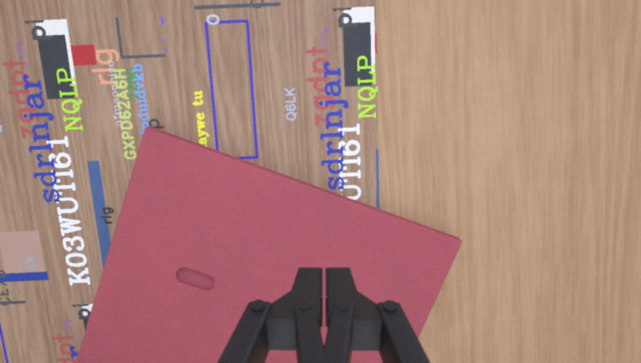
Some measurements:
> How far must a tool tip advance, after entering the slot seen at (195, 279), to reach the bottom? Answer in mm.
3
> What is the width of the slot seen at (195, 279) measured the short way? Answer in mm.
11
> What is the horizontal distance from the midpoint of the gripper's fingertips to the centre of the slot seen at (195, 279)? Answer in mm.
88
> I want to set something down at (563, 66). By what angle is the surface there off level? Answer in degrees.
0
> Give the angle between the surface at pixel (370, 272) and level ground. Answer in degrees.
0
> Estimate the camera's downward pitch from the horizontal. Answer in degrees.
78
